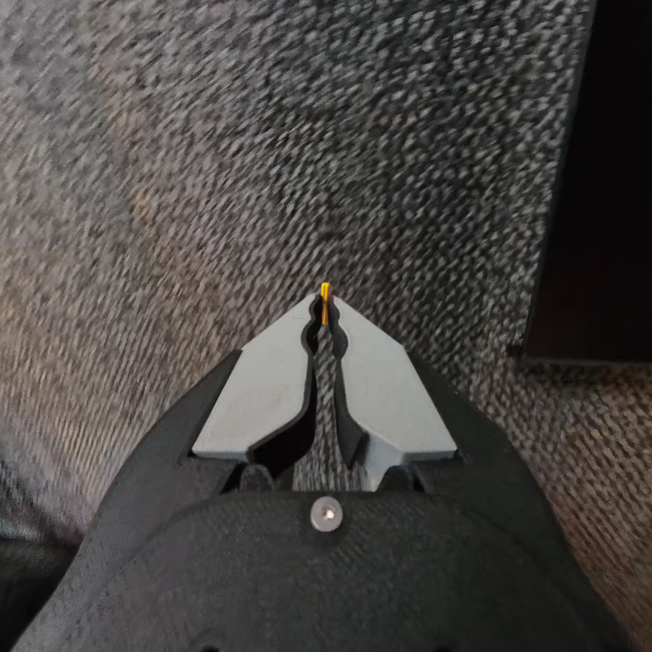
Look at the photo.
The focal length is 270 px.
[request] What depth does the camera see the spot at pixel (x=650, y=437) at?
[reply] 19.8cm
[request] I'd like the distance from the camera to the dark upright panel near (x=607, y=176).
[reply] 13.4cm
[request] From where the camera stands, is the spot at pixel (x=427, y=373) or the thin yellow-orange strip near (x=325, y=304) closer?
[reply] The spot at pixel (x=427, y=373)
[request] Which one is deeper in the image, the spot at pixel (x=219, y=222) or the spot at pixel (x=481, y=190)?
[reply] The spot at pixel (x=219, y=222)
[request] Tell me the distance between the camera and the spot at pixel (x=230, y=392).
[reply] 8.0cm
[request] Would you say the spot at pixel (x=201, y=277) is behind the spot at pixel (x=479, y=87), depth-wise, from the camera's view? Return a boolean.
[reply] True
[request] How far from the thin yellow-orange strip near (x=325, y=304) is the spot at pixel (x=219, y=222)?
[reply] 11.7cm
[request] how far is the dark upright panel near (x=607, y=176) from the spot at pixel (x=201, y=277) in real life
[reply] 25.2cm
